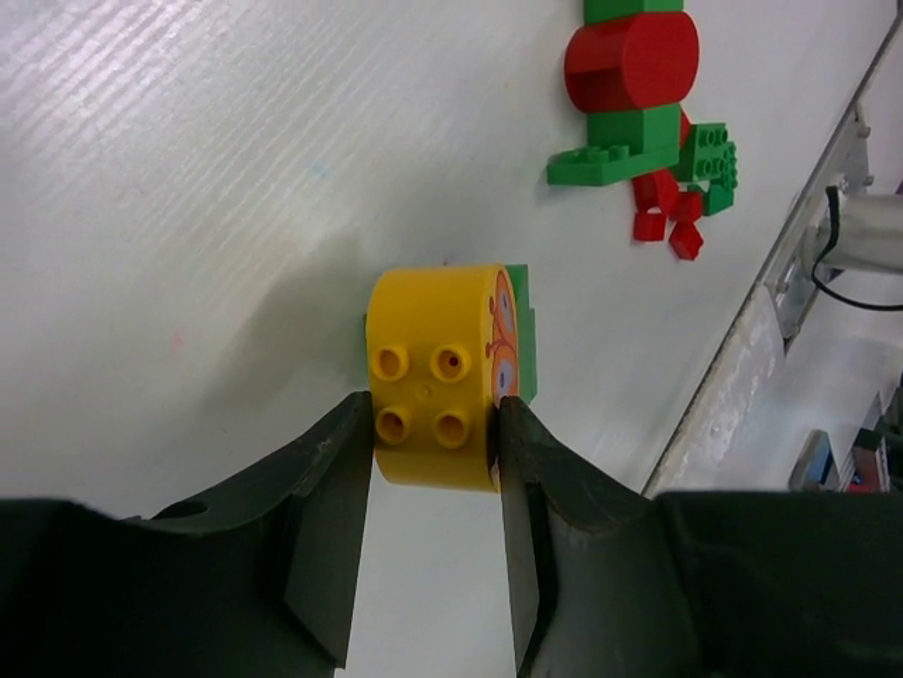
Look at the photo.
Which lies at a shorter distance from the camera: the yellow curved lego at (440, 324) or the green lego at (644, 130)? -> From the camera's viewpoint, the closer of the yellow curved lego at (440, 324) and the green lego at (644, 130) is the yellow curved lego.
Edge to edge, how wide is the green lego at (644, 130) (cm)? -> The estimated width of the green lego at (644, 130) is 1.8 cm.
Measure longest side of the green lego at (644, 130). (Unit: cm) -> At full length, the green lego at (644, 130) measures close to 4.3 cm.
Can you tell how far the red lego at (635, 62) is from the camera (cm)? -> Measured from the camera, the red lego at (635, 62) is 23.0 cm away.
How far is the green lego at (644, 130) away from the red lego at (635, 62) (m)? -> The segment joining the green lego at (644, 130) and the red lego at (635, 62) has a length of 0.029 m.
